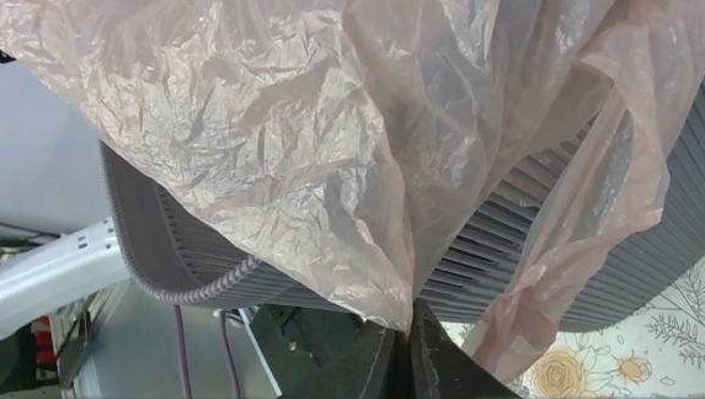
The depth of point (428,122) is 12.9 cm.
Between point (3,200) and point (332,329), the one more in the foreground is point (332,329).
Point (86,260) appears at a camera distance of 53.6 cm.
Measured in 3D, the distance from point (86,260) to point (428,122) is 49.7 cm.
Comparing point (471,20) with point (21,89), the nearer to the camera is point (471,20).
